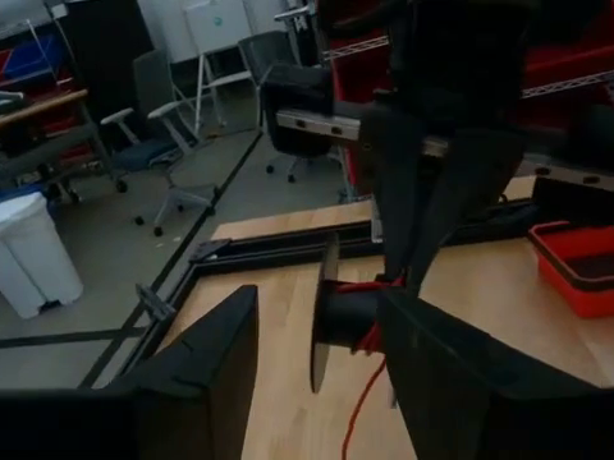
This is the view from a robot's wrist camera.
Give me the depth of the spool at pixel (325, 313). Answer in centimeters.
17.1 cm
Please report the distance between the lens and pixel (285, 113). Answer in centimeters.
22.6 cm
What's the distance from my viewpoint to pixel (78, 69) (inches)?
142.9 in
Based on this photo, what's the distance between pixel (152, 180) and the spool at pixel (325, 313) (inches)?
161.5 in
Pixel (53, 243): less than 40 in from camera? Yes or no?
no
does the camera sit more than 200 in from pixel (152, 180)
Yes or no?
no
